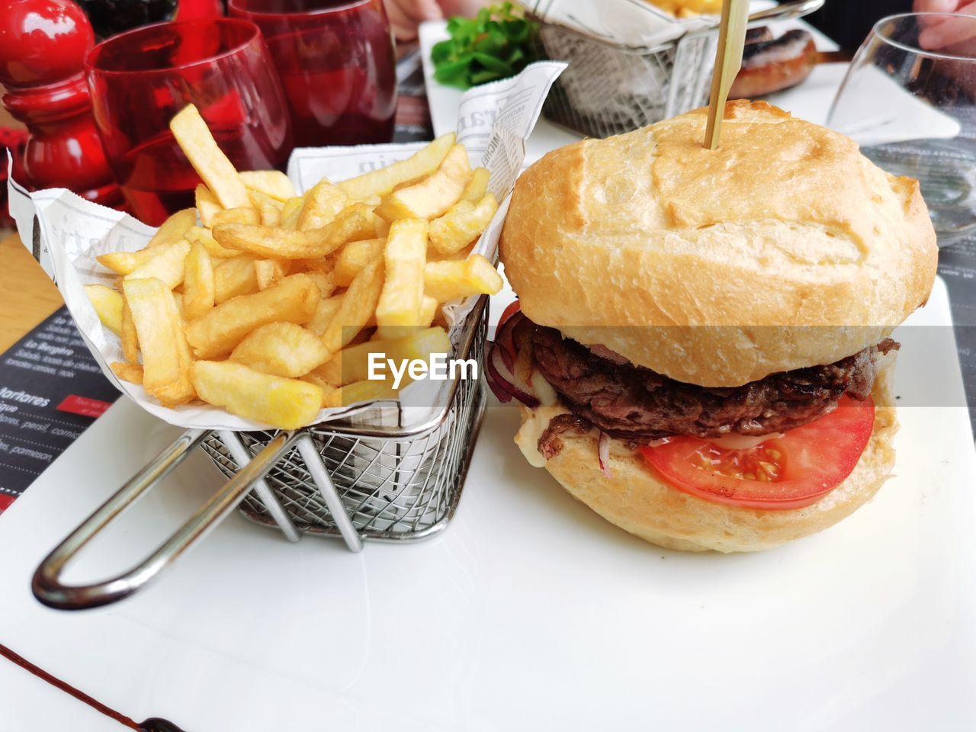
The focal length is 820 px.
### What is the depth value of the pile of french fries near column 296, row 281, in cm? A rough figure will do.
21 cm.

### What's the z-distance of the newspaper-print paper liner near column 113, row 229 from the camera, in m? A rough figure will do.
0.25 m.

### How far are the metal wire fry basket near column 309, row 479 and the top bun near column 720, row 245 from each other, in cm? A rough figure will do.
13 cm.

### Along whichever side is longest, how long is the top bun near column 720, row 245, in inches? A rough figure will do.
4 in.

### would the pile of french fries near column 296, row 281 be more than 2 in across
Yes.

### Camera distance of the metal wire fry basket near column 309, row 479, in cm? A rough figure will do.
23 cm.

